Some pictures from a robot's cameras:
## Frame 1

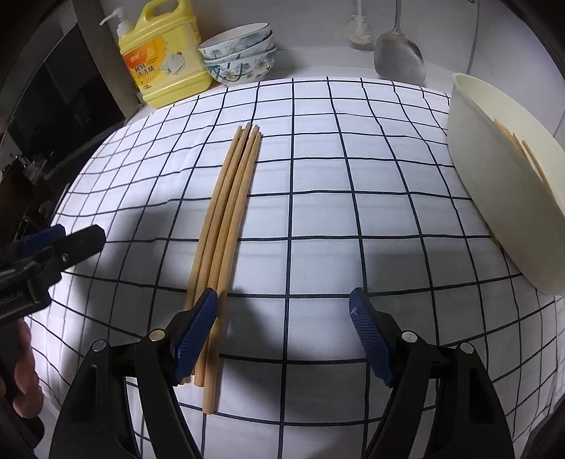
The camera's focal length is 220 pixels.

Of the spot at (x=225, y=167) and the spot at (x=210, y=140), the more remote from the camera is the spot at (x=210, y=140).
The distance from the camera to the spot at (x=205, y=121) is 9 in.
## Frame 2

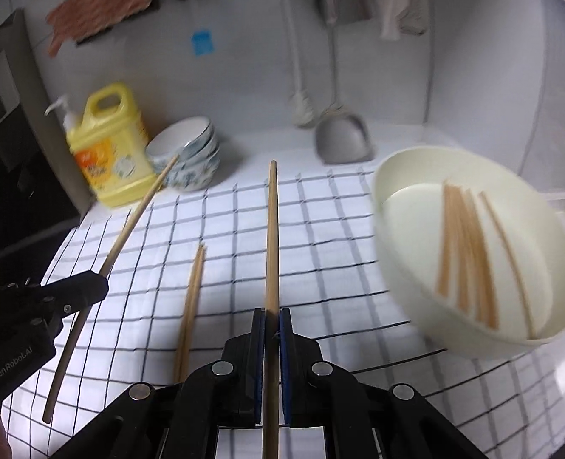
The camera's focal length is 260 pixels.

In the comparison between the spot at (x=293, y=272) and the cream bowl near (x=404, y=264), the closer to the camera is the cream bowl near (x=404, y=264).
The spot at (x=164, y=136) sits 16 in from the camera.
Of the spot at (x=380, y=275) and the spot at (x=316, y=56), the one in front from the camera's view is the spot at (x=380, y=275).
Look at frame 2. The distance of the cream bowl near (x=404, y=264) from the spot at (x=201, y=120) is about 15 in.
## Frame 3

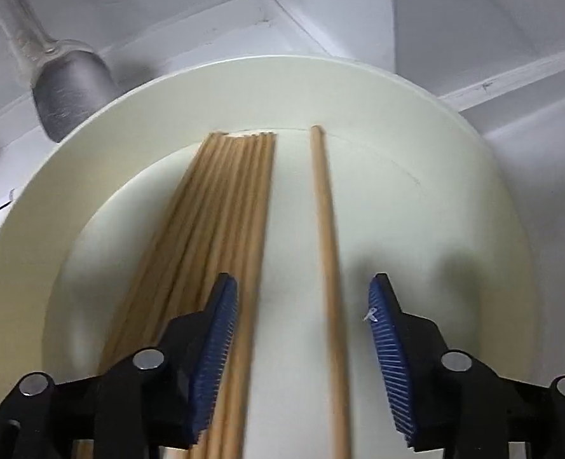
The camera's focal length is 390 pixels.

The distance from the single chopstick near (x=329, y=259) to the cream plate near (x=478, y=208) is 3 in.
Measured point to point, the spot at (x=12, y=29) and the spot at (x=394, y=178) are 16 in apart.
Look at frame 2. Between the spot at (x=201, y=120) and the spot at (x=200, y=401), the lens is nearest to the spot at (x=200, y=401).
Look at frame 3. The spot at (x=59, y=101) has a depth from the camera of 12 in.
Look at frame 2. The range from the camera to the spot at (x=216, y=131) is 18 in.
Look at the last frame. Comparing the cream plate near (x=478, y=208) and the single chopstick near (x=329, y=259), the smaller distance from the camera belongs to the cream plate.
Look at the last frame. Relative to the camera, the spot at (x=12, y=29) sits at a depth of 12 in.
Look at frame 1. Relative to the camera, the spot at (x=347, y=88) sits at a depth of 9 in.
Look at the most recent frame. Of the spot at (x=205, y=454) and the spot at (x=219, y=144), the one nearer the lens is the spot at (x=205, y=454).
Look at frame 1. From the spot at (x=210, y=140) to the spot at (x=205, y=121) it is 2 in.
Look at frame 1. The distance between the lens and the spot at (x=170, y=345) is 3 in.
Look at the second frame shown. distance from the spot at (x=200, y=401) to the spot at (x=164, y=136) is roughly 17 in
